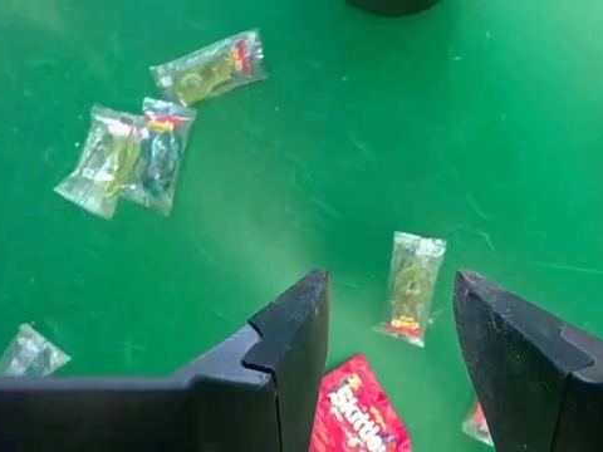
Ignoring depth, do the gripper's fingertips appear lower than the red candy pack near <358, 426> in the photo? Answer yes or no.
no
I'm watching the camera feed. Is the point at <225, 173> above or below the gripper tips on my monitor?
above
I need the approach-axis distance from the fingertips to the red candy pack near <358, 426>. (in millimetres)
122
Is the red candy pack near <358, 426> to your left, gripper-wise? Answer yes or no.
yes
